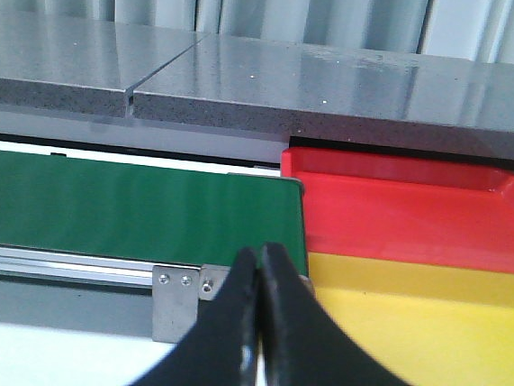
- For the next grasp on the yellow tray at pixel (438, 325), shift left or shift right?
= right
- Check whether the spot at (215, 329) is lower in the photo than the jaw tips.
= yes
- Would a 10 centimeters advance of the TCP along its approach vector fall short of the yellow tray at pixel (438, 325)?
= yes
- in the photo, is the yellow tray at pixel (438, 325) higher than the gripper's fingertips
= no
